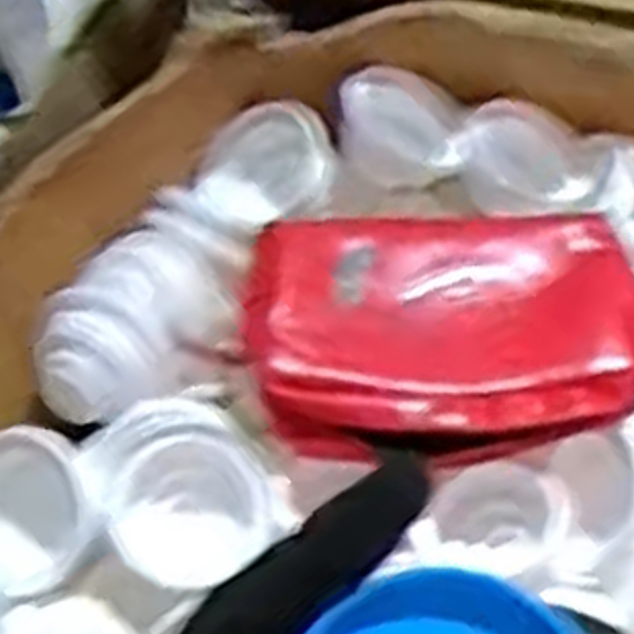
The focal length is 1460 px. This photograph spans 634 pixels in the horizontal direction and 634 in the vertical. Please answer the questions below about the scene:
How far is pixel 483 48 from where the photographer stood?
760mm

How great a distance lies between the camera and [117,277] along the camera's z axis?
27.61 inches

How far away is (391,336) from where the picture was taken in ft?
2.226

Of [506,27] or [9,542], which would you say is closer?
[9,542]

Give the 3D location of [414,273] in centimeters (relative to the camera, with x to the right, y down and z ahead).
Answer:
(4.6, -2.1, 69.7)

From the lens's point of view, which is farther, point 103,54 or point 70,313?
point 103,54

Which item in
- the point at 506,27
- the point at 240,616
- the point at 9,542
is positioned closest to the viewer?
the point at 240,616

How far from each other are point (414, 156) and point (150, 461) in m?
0.239

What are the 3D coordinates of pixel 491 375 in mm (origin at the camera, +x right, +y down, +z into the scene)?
(81, 27, 676)

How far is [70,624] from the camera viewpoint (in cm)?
65.0

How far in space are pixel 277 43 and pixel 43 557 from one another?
27.9 cm

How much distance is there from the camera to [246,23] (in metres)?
0.737

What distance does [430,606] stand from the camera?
36.6 centimetres

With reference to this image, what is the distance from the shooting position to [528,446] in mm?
654

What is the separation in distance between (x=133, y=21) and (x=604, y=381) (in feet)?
1.078

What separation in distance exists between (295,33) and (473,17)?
90 millimetres

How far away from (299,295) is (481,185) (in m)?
0.157

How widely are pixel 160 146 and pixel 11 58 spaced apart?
0.420m

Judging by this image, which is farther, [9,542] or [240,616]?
[9,542]

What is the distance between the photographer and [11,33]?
3.618ft

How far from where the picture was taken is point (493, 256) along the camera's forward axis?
2.325 ft

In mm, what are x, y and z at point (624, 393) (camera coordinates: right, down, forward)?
(142, 35, 672)

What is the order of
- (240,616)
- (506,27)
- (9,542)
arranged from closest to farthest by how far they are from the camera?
(240,616)
(9,542)
(506,27)
